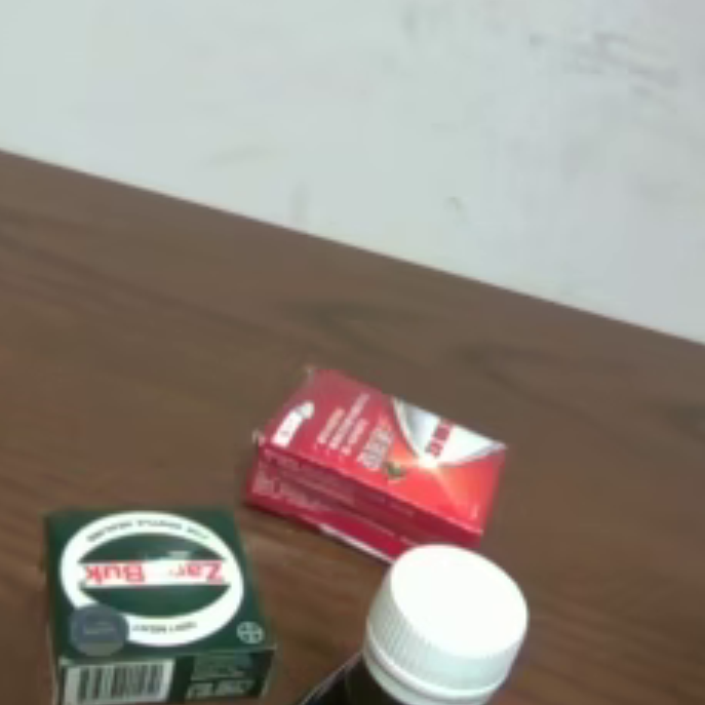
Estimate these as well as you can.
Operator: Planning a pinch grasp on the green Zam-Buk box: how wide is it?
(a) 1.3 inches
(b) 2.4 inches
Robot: b
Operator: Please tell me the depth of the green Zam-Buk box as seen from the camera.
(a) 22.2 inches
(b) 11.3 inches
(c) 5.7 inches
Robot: b
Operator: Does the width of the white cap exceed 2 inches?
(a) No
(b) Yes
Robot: a
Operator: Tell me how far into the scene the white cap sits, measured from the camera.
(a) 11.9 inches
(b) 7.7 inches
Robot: b
